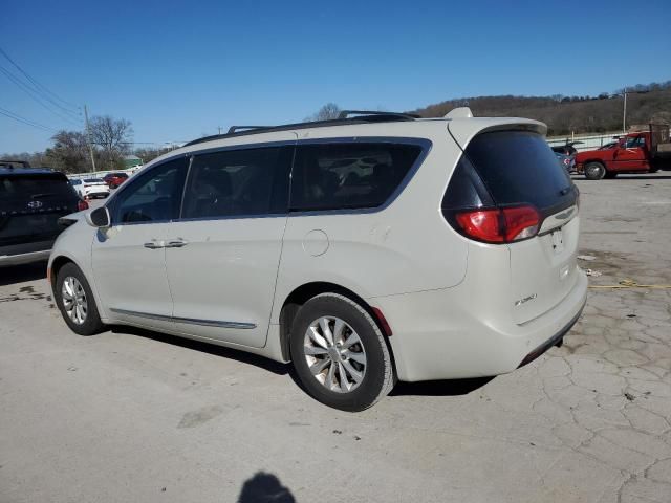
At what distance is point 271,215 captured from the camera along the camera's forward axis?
360cm

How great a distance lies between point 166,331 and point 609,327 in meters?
3.81

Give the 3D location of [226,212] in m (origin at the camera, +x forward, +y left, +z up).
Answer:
(3.88, 0.81, 0.29)

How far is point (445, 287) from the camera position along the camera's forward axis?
2828 mm

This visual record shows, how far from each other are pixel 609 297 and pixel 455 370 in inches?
125

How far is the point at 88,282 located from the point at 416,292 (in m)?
3.52

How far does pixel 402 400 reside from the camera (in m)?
3.52

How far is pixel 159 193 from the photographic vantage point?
446 cm

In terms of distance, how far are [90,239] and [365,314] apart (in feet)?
10.3

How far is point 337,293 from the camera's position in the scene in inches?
128

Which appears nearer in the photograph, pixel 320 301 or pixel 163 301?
pixel 320 301

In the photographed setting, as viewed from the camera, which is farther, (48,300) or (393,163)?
(48,300)

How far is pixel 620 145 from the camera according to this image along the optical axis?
22.3 metres

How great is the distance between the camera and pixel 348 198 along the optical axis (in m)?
3.27

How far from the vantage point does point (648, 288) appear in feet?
18.2

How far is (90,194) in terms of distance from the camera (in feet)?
112

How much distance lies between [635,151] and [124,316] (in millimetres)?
22741

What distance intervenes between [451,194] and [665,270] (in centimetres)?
473

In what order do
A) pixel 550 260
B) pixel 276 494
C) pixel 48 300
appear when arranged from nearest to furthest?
pixel 276 494 → pixel 550 260 → pixel 48 300

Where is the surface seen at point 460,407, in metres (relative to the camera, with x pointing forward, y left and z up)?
(3.38, -0.81, -1.01)

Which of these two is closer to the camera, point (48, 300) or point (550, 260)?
point (550, 260)

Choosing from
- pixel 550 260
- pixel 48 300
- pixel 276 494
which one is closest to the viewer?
pixel 276 494

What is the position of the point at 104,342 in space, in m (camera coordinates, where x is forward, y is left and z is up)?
(5.07, 2.24, -0.88)
